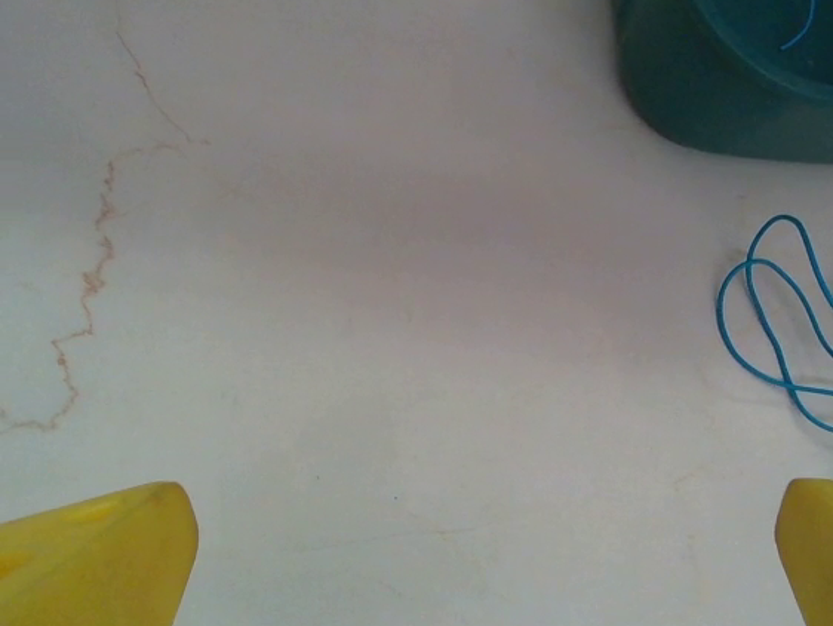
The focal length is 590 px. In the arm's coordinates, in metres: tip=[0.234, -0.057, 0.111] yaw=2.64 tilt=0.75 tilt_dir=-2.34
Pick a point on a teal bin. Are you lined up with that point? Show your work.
Teal bin: pixel (709, 73)
Spot straight below the gripper: (412, 483)
Offset right in the image ~ 0.088 m
Offset up in the image ~ 0.127 m
Image right, in the arm's axes = (cos(yaw), sin(yaw)) = (cos(2.64), sin(2.64)) = (-0.877, 0.481)
Image up, in the arm's axes = (-sin(yaw), cos(yaw)) = (-0.481, -0.877)
Move = offset right * image right + offset up * image up = 0.088 * (-0.877, 0.481) + 0.127 * (-0.481, -0.877) = (-0.138, -0.069) m
Goal = tip + move = (0.234, -0.057) + (-0.138, -0.069) = (0.096, -0.126) m
Length of the move = sqrt((-0.138)**2 + (-0.069)**2) = 0.154 m
Lined up (within 0.02 m)? 0.154 >= 0.02, so no
